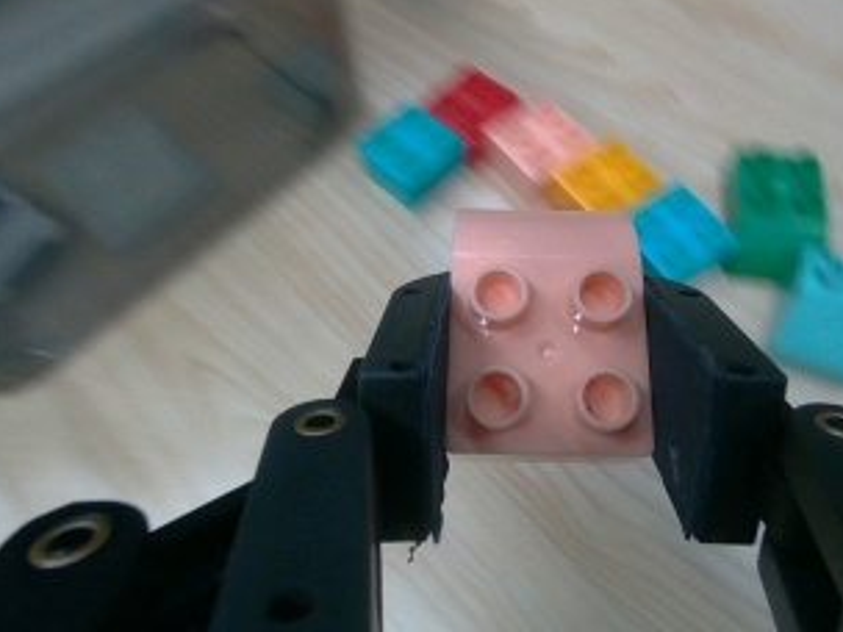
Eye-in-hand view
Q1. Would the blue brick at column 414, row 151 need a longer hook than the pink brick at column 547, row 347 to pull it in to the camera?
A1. yes

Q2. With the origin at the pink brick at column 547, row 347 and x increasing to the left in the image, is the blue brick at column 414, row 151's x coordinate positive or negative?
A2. positive

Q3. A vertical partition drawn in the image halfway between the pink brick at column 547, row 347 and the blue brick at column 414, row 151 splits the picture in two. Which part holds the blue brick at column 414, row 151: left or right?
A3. left

